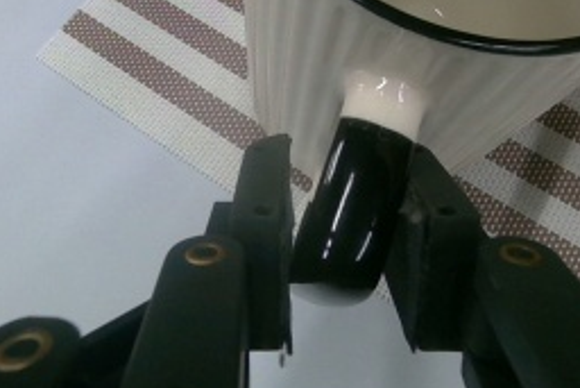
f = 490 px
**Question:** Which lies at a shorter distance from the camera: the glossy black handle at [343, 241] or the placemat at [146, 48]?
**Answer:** Of the glossy black handle at [343, 241] and the placemat at [146, 48], the camera is closer to the glossy black handle.

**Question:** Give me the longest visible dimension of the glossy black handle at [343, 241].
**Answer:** The estimated length of the glossy black handle at [343, 241] is 1.0 in.

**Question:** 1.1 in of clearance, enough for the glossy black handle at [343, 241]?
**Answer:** Yes

